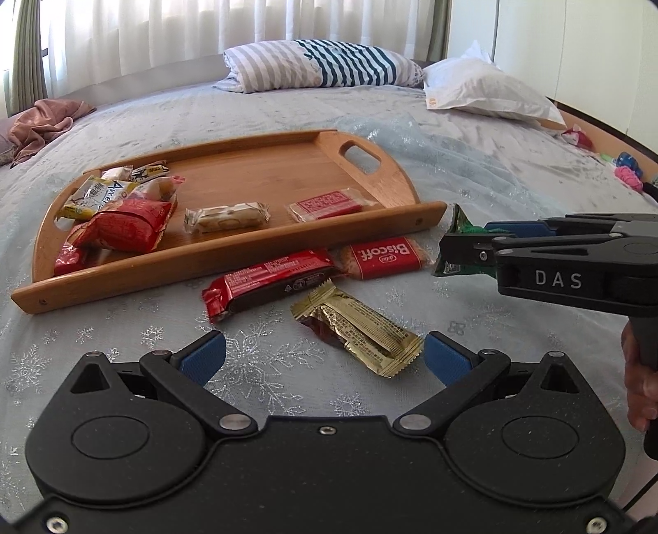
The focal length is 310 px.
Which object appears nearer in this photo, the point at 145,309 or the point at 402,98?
the point at 145,309

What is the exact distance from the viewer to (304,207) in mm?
262

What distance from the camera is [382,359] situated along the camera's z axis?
152 mm

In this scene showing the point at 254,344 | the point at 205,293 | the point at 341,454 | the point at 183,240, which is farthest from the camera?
the point at 183,240

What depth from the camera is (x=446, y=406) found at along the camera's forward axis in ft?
0.21

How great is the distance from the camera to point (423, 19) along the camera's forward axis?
4.563 ft

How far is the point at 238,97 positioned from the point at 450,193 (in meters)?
0.81

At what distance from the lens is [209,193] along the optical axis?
0.29 m

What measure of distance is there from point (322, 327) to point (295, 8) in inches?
65.55

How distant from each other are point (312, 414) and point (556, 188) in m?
0.53

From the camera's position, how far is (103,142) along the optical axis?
52.8 cm

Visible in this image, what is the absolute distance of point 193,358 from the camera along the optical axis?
0.10 m

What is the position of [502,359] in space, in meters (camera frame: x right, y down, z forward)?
(0.056, 0.032, 0.084)

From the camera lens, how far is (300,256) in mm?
211

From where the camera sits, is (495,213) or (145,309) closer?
(145,309)

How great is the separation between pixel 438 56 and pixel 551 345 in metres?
1.97

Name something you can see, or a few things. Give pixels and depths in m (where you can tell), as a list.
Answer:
- red Biscoff pack (383, 257): 0.225 m
- bed (263, 107)
- white pillow (490, 90): 0.799 m
- wooden tray (263, 164): 0.353 m
- red bar (271, 283): 0.188 m
- gold packet (357, 328): 0.164 m

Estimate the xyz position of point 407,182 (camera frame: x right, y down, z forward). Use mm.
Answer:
(75, -72, 276)
